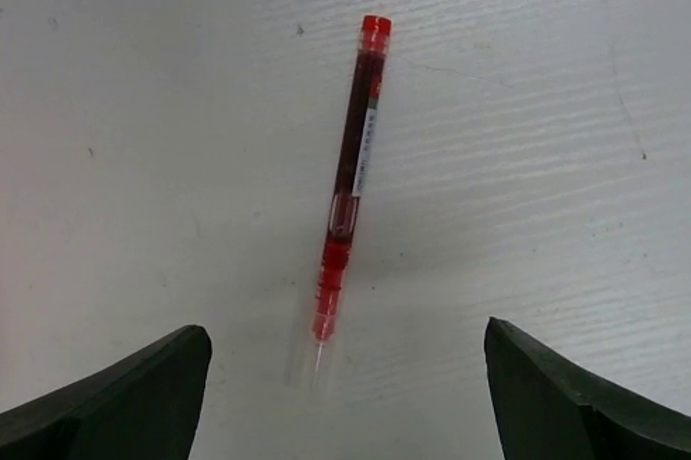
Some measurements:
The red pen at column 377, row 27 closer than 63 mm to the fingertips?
no
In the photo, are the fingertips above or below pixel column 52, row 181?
below
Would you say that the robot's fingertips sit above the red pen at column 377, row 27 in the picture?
no
